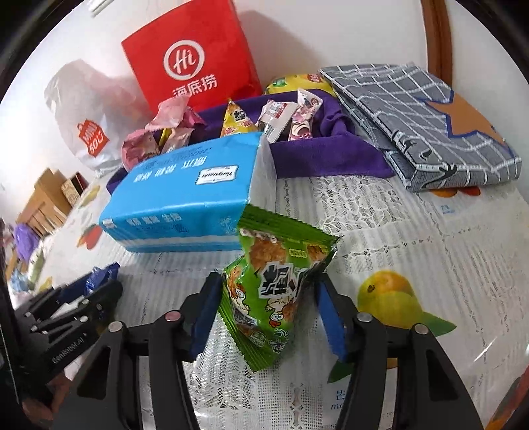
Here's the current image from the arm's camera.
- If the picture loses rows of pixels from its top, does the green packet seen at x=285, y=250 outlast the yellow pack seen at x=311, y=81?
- Yes.
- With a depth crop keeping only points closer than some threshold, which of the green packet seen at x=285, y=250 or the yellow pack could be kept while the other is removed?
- The green packet.
